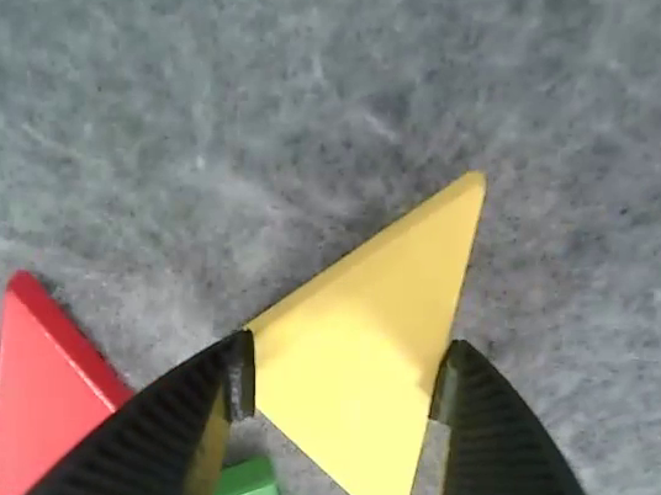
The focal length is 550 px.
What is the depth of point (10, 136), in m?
0.110
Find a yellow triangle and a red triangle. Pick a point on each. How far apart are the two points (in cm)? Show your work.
Yellow triangle: at (350, 349), depth ~ 11.8 cm
Red triangle: at (57, 388), depth ~ 13.0 cm
Gap in the image plane ~ 6.8 cm
Depth gap = 13.0 - 11.8 = 1.2 cm
Straight-line distance = sqrt(gap in the image plane**2 + depth gap**2) = sqrt(6.8**2 + 1.2**2) = 6.9 cm
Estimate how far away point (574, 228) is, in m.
0.115
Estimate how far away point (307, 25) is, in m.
0.100
